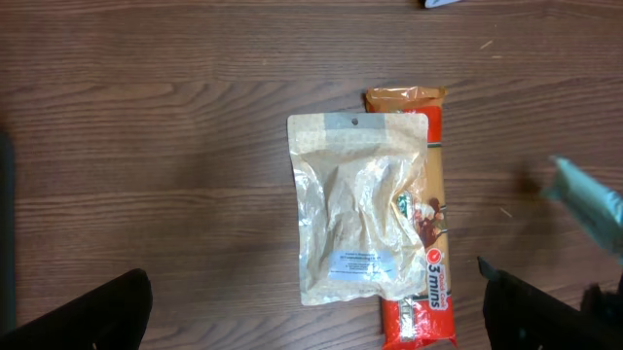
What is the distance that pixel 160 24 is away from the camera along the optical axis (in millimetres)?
361

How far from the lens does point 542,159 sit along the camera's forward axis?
424 mm

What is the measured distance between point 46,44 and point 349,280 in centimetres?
43.1

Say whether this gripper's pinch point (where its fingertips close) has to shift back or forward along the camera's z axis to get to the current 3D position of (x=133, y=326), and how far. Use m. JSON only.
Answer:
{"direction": "back", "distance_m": 0.022}

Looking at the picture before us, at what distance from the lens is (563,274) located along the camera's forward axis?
433 millimetres

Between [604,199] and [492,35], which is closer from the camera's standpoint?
[604,199]

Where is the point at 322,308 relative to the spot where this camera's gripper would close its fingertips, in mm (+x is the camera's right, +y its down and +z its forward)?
(12, 132, 299)

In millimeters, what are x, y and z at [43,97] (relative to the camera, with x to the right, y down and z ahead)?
(-302, -88, 349)

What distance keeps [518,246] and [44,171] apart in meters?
0.593

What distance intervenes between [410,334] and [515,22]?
423mm

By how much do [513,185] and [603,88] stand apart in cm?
18.7

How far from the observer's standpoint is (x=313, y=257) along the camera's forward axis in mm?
388

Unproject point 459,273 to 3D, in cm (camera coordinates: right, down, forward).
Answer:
(19.3, 12.9, 41.4)

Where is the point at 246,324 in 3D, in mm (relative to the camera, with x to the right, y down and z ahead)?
(-81, 181, 384)

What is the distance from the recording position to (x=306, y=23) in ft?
1.250

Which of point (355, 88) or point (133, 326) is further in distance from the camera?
point (355, 88)

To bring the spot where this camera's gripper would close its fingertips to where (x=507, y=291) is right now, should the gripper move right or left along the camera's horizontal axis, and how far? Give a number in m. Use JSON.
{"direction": "right", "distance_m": 0.049}

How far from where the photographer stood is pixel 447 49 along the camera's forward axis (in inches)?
15.86

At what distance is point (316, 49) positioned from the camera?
383 millimetres

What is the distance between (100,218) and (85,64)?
0.175 m

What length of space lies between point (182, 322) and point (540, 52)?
57.5 cm

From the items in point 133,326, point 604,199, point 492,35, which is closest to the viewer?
point 133,326

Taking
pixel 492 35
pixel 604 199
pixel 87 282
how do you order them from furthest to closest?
pixel 492 35 > pixel 87 282 > pixel 604 199

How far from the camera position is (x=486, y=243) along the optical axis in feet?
1.372

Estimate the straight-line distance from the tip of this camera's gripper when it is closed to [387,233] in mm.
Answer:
269

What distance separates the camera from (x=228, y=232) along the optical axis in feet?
1.239

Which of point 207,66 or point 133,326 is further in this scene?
point 207,66
